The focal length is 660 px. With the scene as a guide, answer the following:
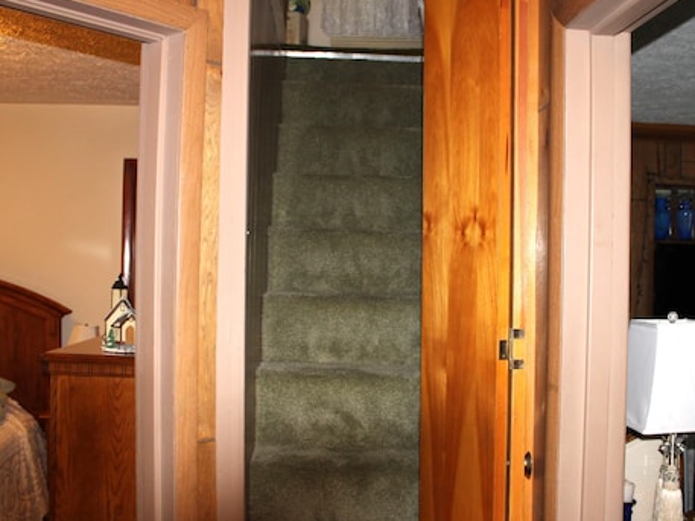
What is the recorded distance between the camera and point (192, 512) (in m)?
1.55

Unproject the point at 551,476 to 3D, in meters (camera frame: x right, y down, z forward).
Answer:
(0.46, 0.49, 1.43)

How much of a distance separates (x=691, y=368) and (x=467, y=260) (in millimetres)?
665

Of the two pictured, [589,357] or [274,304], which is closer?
[589,357]

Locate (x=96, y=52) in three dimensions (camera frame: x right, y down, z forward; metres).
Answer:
(-1.17, -0.97, 3.17)

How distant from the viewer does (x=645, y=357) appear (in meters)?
1.70

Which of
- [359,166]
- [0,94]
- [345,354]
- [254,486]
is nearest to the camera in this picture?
[254,486]

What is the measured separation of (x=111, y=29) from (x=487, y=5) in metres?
0.86

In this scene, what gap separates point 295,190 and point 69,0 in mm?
1682

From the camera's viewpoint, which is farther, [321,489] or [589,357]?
[321,489]

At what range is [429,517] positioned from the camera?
6.18 feet

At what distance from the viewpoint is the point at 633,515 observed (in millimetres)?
1922

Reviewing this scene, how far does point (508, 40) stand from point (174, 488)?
4.18ft

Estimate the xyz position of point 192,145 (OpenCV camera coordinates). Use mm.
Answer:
(-355, -265, 1541)

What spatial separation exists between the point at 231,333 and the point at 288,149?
171cm

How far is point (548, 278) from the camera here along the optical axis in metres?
1.46

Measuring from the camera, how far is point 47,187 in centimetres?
404

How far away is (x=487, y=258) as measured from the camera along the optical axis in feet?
5.11

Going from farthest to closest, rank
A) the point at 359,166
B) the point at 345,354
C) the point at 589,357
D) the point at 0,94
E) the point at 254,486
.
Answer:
the point at 0,94
the point at 359,166
the point at 345,354
the point at 254,486
the point at 589,357

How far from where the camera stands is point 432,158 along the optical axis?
194 centimetres

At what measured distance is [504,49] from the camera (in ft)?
4.83

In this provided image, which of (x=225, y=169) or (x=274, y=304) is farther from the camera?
(x=274, y=304)

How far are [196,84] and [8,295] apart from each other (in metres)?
3.02
